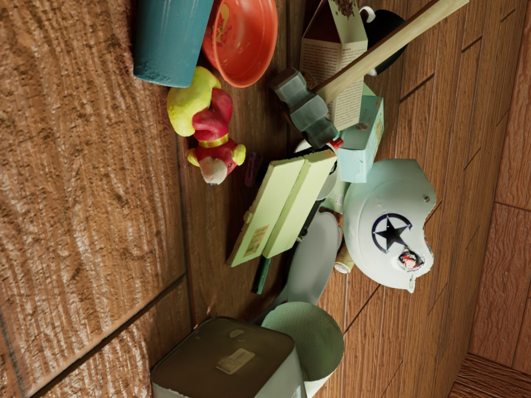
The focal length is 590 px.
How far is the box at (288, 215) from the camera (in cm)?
85.8
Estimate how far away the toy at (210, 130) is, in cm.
70.0
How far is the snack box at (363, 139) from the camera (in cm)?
106.7
